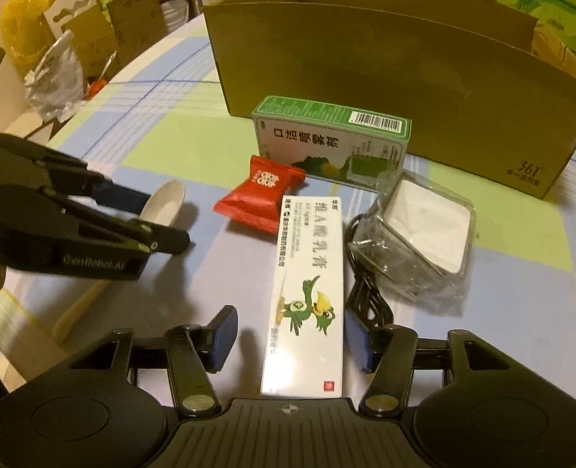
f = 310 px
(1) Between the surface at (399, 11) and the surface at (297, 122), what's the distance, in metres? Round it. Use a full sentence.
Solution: In the real scene, the surface at (399, 11) and the surface at (297, 122) are separated by 0.27 m, point to point.
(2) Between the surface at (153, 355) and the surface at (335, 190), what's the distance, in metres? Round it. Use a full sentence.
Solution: In the real scene, the surface at (153, 355) and the surface at (335, 190) are separated by 0.19 m, point to point.
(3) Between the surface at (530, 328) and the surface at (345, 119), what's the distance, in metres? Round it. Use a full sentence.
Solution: In the real scene, the surface at (530, 328) and the surface at (345, 119) are separated by 0.20 m, point to point.
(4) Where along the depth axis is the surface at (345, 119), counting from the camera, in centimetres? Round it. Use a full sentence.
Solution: The estimated depth of the surface at (345, 119) from the camera is 21 cm.
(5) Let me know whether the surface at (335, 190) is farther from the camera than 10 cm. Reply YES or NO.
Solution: YES
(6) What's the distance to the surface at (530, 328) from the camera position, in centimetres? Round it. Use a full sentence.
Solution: The distance between the lens and the surface at (530, 328) is 16 cm.
